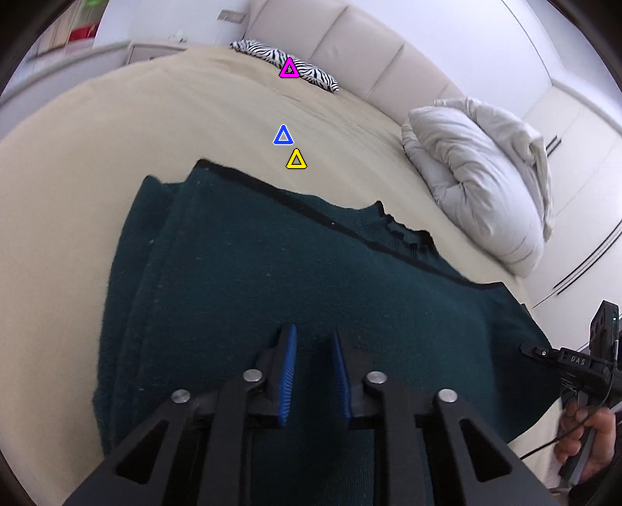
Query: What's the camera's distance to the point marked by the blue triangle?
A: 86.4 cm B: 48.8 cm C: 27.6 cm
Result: C
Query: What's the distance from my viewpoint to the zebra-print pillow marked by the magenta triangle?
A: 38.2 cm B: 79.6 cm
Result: B
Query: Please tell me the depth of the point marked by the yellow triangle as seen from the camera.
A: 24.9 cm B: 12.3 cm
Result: A
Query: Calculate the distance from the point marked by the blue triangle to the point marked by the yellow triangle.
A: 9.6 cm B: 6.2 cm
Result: B
